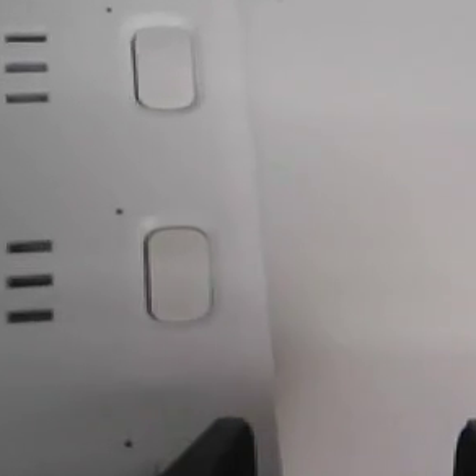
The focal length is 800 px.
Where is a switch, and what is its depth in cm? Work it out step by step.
Pixel: (163, 62)
Endpoints: (134, 70), (193, 66)
Span in the image = √((193 - 134)² + (70 - 66)²) = 59 px
Physical span ≈ 1.2 cm
Depth = focal length · physical span / span in the image = 800 · 1.2 / 59 = 16.3 cm
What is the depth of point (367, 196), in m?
0.198
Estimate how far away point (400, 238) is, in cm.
19.6
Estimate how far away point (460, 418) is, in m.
0.186
